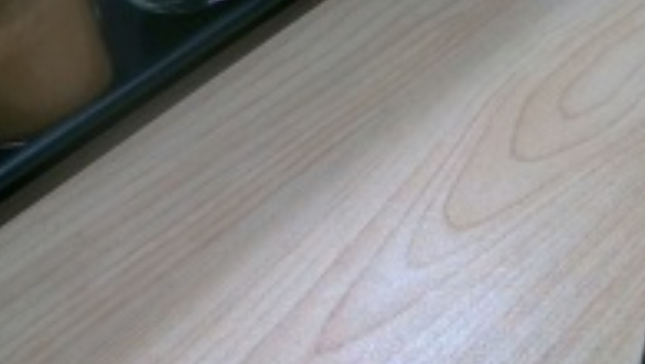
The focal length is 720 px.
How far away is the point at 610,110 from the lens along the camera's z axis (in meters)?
0.246

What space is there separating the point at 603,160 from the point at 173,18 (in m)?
0.180

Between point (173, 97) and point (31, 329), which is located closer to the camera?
point (31, 329)

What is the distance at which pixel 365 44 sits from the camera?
298 millimetres

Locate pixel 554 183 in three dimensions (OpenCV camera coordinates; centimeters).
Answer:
(6.6, 0.1, 22.1)

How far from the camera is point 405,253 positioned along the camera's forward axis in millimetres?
205

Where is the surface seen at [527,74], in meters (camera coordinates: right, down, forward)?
(0.069, -0.036, 0.267)

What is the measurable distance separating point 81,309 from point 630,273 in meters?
0.147

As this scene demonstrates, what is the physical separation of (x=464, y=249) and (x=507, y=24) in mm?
124

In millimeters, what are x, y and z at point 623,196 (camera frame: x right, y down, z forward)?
(82, 5, 214)

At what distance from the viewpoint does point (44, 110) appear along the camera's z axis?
0.255 meters

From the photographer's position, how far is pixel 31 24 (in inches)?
9.55

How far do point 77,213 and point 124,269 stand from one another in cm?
3.7

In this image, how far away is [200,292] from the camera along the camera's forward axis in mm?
200

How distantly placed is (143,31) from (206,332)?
16.4cm

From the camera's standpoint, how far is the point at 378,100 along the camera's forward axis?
0.266 metres

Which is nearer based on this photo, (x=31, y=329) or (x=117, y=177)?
(x=31, y=329)

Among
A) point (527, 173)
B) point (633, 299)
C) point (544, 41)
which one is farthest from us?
point (544, 41)

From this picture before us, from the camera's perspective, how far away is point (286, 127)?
0.853 ft

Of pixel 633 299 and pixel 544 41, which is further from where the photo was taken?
pixel 544 41

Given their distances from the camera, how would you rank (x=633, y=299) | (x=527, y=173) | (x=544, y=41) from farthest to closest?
1. (x=544, y=41)
2. (x=527, y=173)
3. (x=633, y=299)

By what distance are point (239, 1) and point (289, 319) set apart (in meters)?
0.166

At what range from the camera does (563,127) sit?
241mm
